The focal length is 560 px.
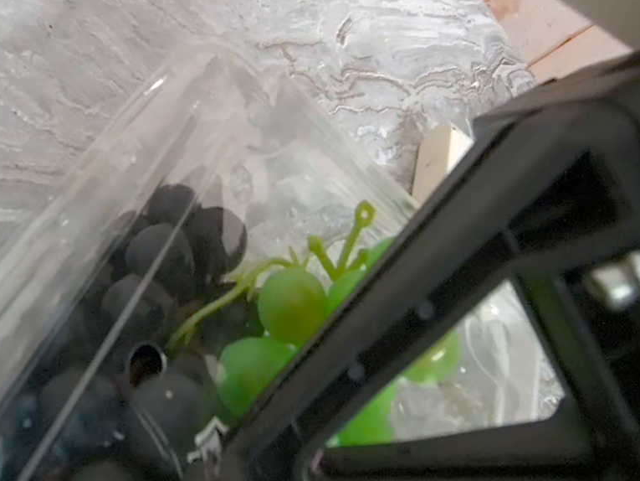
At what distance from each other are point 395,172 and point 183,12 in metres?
0.12

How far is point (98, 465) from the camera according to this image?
105 mm

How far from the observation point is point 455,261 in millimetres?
92

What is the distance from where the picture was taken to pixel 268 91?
235 millimetres

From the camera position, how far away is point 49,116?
0.17 m

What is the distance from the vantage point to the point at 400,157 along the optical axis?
0.28 metres

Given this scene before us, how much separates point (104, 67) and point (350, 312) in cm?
13.5

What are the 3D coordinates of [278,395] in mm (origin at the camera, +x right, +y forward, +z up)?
(-8, 104, -25)

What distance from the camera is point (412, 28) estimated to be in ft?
1.10

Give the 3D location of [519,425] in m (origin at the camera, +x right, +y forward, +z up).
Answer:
(0.033, 0.109, -0.029)

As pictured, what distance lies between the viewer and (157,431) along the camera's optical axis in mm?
110

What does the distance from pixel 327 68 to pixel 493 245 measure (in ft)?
0.64

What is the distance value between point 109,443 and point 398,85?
0.24 meters

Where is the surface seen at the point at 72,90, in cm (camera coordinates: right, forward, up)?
(-8.4, 17.4, 4.7)

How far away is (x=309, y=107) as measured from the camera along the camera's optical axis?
0.821 feet

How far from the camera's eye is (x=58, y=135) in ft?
0.55
